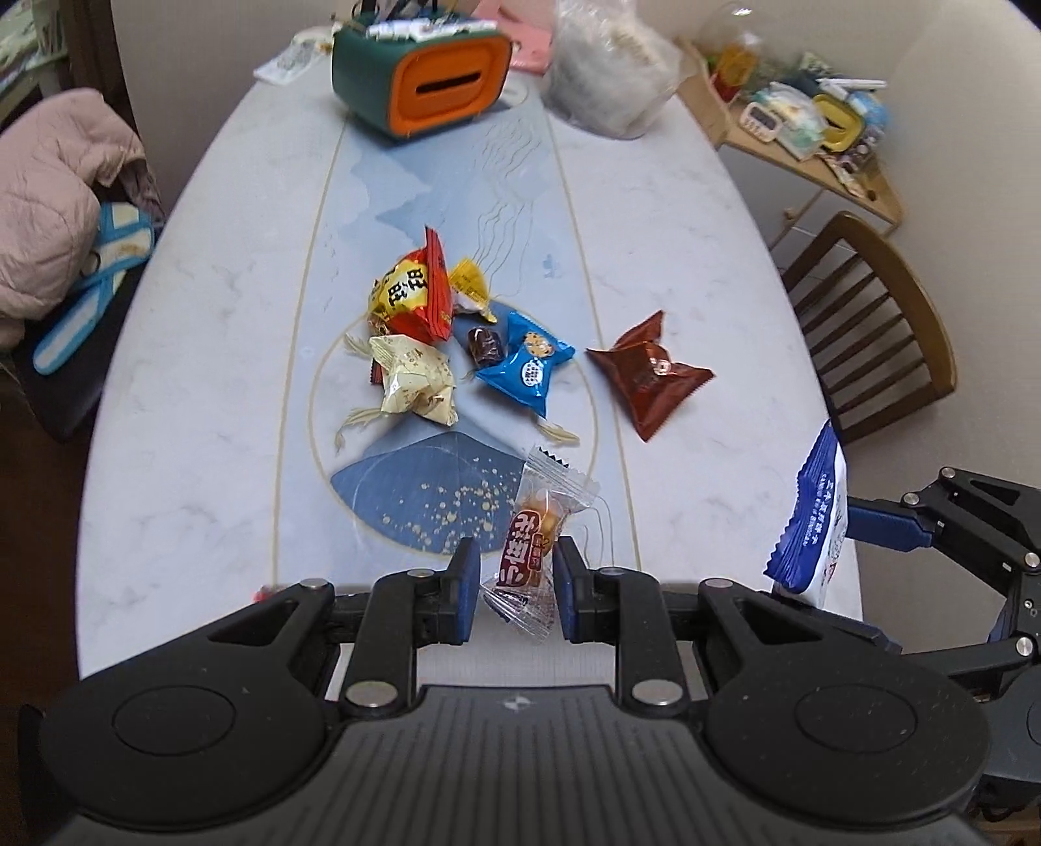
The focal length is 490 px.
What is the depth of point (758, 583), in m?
0.415
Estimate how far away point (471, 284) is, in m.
0.418
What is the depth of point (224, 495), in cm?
33.5
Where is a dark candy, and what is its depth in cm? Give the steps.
Position in the image: (485, 343)
Endpoints: (479, 327), (491, 366)
Apparent size = √((491 - 479)² + (366 - 327)²) = 41 px
Real size ≈ 3.5 cm
Depth = focal length · real size / apparent size = 490 · 3.5 / 41 = 41.8 cm
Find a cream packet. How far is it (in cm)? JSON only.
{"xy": [416, 384], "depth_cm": 35.7}
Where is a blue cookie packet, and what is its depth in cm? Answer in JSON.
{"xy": [526, 371], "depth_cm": 40.1}
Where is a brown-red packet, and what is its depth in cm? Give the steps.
Position in the image: (647, 375)
Endpoints: (629, 330), (677, 407)
Apparent size = √((677 - 629)² + (407 - 330)²) = 91 px
Real size ≈ 8.3 cm
Depth = focal length · real size / apparent size = 490 · 8.3 / 91 = 44.7 cm
